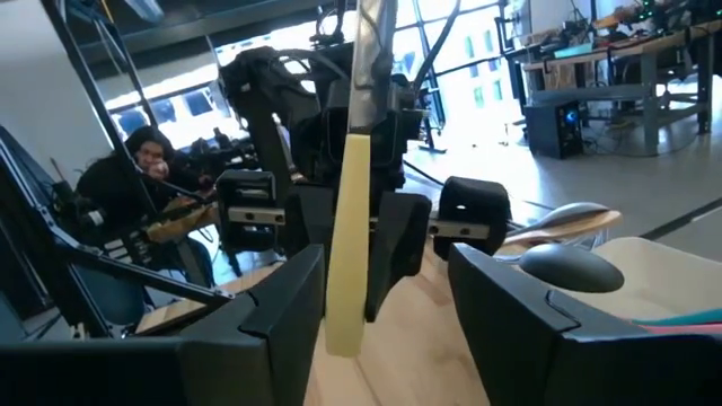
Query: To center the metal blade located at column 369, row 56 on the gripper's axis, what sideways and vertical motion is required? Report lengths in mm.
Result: Go 5 millimetres to the left and 58 millimetres up.
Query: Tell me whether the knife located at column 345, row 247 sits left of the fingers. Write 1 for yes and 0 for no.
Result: 1
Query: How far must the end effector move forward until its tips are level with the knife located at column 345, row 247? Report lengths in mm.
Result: 38 millimetres from the fingertips.
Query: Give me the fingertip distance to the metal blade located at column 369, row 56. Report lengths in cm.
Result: approx 13.6 centimetres
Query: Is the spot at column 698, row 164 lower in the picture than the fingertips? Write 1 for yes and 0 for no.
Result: 0.
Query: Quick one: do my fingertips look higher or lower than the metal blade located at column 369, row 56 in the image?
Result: In the image, the fingertips appear lower than the metal blade located at column 369, row 56.
